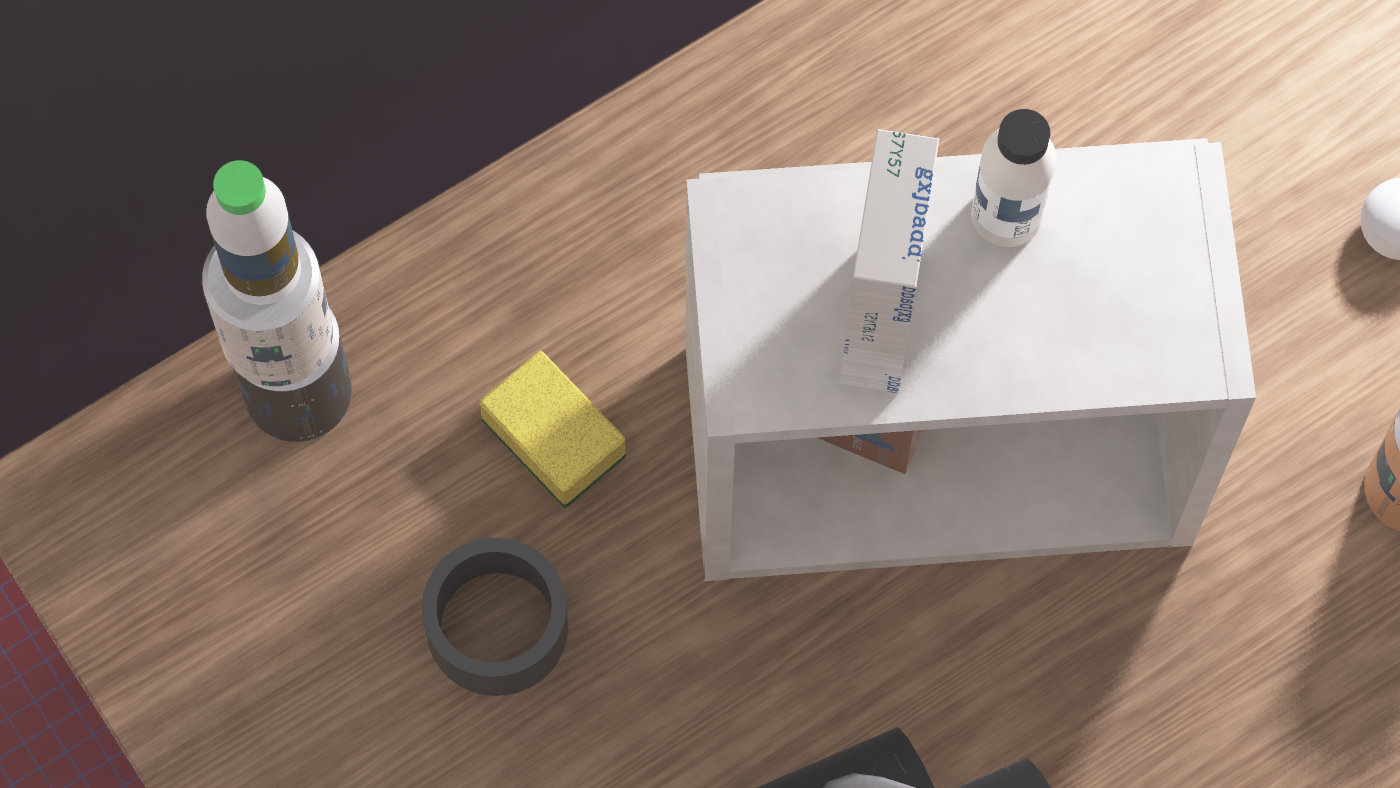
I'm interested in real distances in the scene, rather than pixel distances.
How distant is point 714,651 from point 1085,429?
0.970 feet

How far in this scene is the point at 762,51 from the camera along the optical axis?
2.65 metres

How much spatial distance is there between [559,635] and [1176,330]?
1.542 ft

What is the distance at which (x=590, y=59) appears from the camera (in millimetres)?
3372

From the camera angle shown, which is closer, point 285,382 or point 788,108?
point 285,382

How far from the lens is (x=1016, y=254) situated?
2.28 m

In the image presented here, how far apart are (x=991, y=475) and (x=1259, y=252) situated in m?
0.26

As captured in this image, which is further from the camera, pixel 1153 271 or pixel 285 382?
pixel 285 382

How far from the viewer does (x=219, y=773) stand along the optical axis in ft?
8.11

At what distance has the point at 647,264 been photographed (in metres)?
2.60

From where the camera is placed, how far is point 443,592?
8.145 ft

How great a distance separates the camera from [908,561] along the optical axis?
2513 mm

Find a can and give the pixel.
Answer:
(274,328)

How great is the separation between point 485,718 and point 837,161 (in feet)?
1.54

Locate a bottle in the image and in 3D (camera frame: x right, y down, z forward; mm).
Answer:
(1014, 179), at (185, -126, 2196)

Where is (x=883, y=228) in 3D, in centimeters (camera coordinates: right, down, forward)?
(10.3, -9.3, 209.8)

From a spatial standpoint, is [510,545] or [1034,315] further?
[510,545]

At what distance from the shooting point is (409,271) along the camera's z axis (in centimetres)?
259.3

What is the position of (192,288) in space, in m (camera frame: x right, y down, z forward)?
(-0.446, -0.093, 3.274)
